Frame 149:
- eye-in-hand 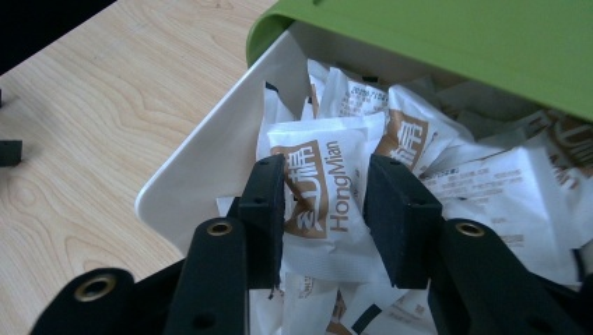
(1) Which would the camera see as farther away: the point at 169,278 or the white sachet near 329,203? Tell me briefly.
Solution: I'd go with the white sachet near 329,203.
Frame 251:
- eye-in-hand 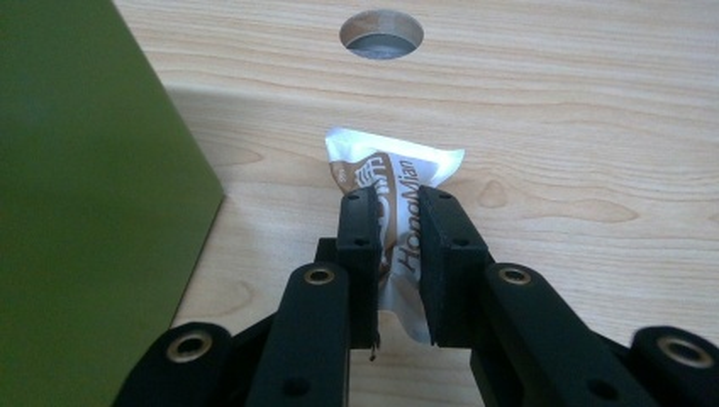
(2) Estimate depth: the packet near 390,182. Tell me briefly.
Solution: 4.4 inches from the camera.
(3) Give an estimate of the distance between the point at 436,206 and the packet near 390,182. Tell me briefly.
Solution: Looks like 0.9 inches.
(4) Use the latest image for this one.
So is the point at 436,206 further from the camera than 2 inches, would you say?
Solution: Yes.
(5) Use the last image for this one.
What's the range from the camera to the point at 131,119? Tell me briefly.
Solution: 3.9 inches.
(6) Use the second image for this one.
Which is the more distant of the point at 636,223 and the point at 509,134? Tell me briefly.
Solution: Probably the point at 509,134.
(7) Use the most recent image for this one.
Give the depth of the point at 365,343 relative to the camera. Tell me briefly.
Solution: 3.1 inches from the camera.
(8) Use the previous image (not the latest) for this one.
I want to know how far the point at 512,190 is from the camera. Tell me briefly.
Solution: I'd estimate 4.4 inches.
